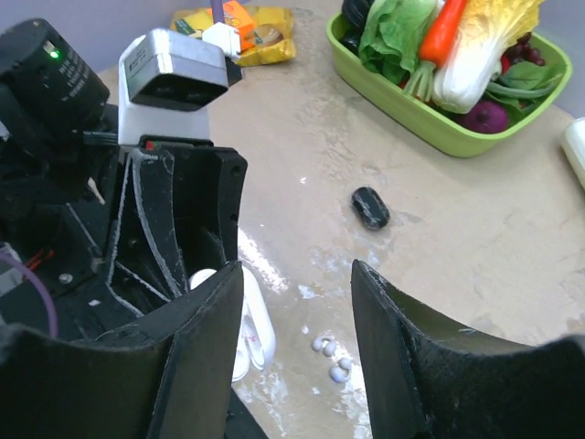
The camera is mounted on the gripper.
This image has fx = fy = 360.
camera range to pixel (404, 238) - 0.504 m
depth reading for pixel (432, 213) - 0.523 m
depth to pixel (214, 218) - 0.232 m
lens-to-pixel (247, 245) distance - 0.494 m
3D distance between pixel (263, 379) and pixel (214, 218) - 0.262 m
